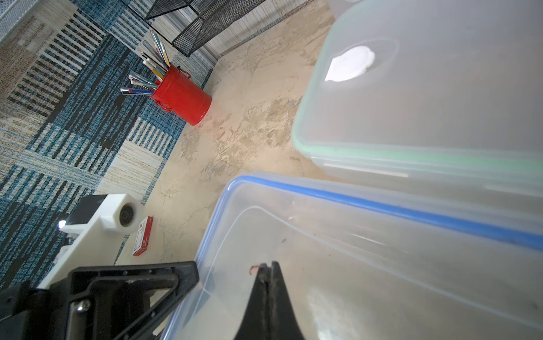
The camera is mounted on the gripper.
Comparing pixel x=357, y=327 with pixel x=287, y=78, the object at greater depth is pixel x=287, y=78.
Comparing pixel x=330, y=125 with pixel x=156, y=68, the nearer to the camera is pixel x=330, y=125.
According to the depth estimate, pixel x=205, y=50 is 66cm from the camera.
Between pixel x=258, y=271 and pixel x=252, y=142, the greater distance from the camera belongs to pixel x=252, y=142.
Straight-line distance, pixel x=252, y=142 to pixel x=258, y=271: 26cm.
